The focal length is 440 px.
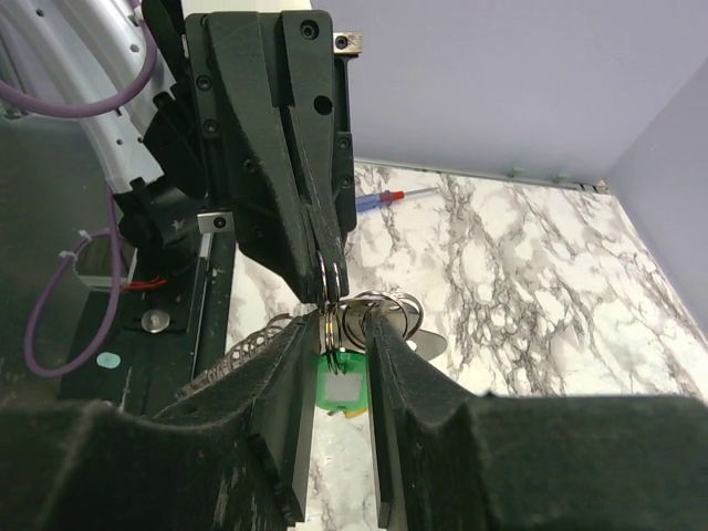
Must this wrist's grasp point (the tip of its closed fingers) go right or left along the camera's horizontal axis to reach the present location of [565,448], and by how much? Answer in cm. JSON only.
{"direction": "right", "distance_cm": 2.0}

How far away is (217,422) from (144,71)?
11.91 inches

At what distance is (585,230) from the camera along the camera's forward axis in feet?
2.487

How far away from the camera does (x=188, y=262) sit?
0.525 m

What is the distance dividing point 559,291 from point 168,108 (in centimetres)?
58.5

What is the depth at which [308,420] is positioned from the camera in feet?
0.416

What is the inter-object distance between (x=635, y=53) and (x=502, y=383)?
1.857 feet

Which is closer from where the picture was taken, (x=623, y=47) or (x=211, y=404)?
(x=211, y=404)

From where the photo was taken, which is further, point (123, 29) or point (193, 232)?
point (193, 232)

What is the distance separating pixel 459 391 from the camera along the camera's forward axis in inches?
3.20

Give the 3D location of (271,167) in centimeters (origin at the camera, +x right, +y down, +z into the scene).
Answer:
(-3.1, -3.7, 15.8)

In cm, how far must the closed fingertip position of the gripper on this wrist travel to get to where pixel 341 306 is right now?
0.7

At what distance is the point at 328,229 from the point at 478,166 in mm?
747

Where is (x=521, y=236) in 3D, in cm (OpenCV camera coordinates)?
(27.1, -5.4, 71.4)

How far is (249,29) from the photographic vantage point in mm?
166

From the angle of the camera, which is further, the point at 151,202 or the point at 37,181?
the point at 37,181

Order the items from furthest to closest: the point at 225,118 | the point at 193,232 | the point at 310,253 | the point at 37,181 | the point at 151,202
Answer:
the point at 37,181 > the point at 193,232 > the point at 151,202 > the point at 225,118 > the point at 310,253

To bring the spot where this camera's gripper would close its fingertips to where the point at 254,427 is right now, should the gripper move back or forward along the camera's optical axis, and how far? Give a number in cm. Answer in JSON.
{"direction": "back", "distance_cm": 7.3}

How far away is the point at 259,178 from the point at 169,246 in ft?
1.062

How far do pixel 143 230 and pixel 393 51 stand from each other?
446 millimetres

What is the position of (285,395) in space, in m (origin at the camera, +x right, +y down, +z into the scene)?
(-0.017, 0.030, 0.103)

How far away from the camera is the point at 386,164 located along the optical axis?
757mm

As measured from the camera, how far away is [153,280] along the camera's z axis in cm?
51.0

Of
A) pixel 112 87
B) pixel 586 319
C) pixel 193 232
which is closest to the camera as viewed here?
pixel 112 87

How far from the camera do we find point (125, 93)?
11.76 inches

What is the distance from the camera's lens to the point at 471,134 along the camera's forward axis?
77.5 cm

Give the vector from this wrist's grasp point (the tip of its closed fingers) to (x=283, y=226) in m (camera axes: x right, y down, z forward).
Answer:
(-0.020, -0.035, 0.005)
